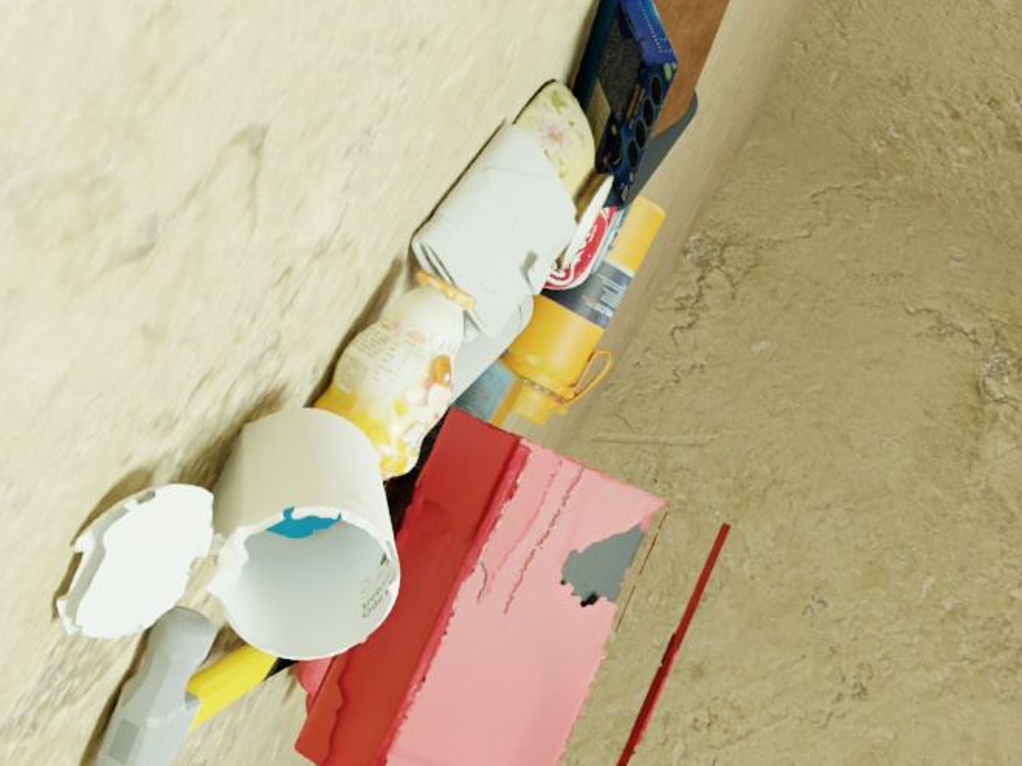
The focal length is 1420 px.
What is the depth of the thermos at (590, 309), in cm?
133.2
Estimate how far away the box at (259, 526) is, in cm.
60.1
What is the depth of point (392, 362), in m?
0.725
